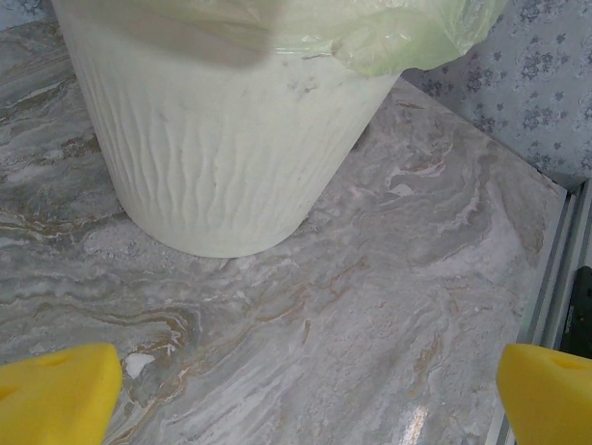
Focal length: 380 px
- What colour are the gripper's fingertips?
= The gripper's fingertips are yellow.
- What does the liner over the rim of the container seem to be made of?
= It seems to be made of thin plastic.
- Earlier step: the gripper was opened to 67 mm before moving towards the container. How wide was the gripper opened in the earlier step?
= The gripper was opened to 67 mm.
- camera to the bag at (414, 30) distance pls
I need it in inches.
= 6.5
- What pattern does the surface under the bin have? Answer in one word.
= Marble
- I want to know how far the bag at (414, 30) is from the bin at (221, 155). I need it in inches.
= 5.1
